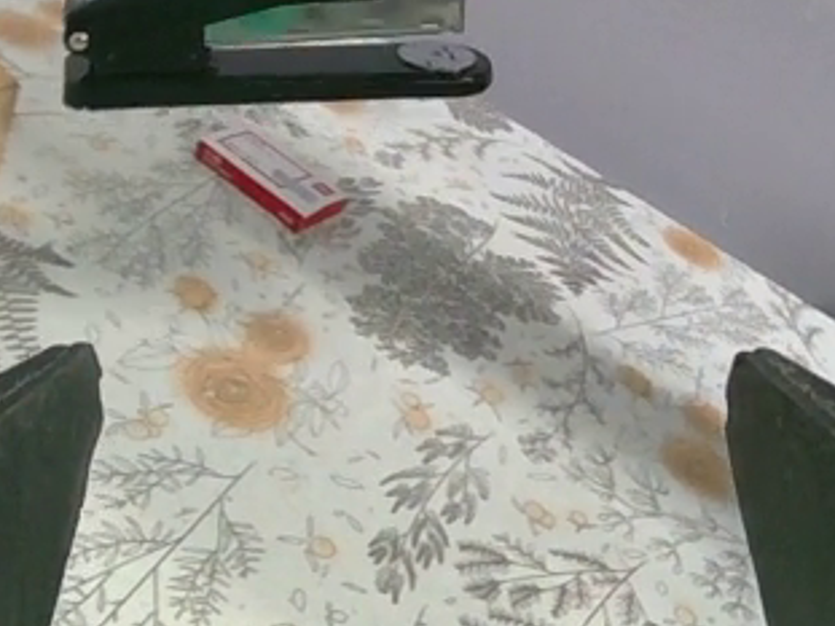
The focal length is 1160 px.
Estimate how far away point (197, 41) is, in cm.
39.0
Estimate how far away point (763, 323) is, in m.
0.678
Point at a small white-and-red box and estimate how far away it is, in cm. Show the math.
Location: (296, 197)
Edges: (215, 133), (326, 219)
Apparent size = √((326 − 215)² + (219 − 133)²) = 140 px
Physical size ≈ 7.2 cm
Depth = focal length × physical size ÷ apparent size = 1160 × 7.2 ÷ 140 = 59.7 cm
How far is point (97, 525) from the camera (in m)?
0.367
